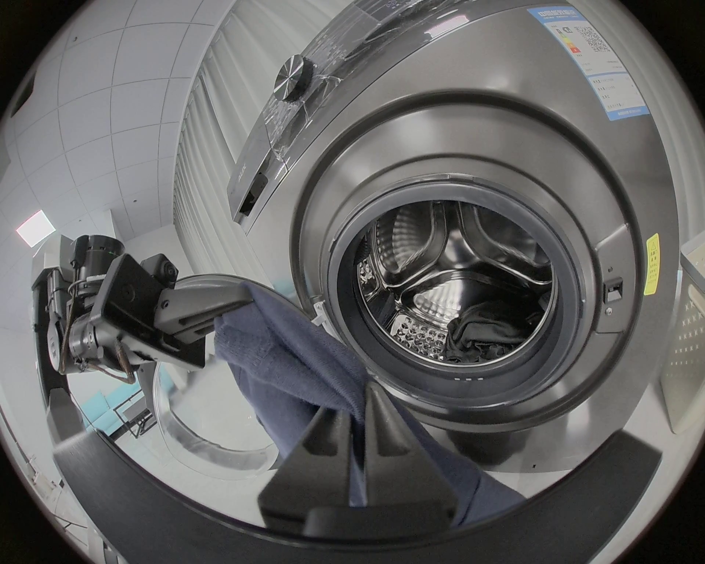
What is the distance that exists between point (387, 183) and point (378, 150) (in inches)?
1.34

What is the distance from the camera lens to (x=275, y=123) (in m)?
0.191

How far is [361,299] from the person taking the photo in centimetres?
35.4

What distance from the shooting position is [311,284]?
313mm

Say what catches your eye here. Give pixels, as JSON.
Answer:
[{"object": "navy garment", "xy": [294, 368]}]

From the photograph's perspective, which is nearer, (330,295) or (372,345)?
(330,295)

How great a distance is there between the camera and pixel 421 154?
14.3 centimetres

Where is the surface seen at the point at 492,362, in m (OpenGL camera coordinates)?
(0.229, -0.134, -0.254)

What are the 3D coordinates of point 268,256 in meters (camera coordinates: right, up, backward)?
(-0.160, 0.048, -0.342)

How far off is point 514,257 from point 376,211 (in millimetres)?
372

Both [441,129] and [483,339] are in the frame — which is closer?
[441,129]

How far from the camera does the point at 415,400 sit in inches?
11.46

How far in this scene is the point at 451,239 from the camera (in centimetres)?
40.3

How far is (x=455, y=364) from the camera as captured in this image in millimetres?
304

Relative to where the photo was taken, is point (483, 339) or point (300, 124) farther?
point (483, 339)

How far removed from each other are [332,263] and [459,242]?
31.4 cm

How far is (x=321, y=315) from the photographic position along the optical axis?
32.5 centimetres

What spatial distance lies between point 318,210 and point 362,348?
228mm
